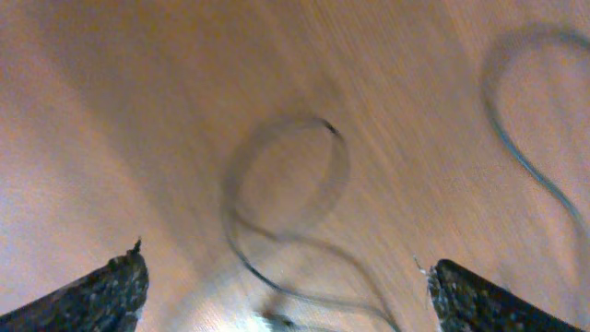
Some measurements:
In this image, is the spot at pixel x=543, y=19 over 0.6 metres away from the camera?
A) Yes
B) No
B
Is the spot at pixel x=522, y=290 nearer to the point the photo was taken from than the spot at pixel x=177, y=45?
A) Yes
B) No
B
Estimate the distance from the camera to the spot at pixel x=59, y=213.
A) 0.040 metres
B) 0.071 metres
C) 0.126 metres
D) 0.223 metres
D
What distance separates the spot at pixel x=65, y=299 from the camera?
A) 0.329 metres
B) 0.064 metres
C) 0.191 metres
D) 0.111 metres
B
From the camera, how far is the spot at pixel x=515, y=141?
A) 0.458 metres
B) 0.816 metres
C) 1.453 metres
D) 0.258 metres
D
